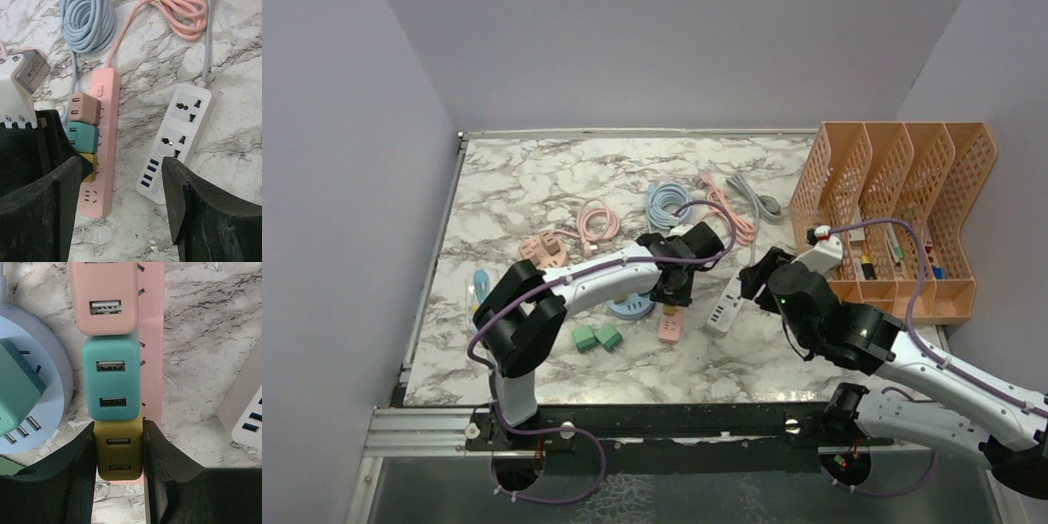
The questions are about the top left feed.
Camera view: the pink strip @ 100,191 left or right of the gripper? -> left
Left/right offset of the white power strip @ 178,136 with respect to the end effector? -> 6.6cm right
Would the gripper still be short of the white power strip @ 178,136 after advancing 16cm in the direction it points? (Y/N) -> N
Given the gripper's current pointing direction, how far ahead of the fingertips is the pink strip @ 100,191? -> 7.5cm
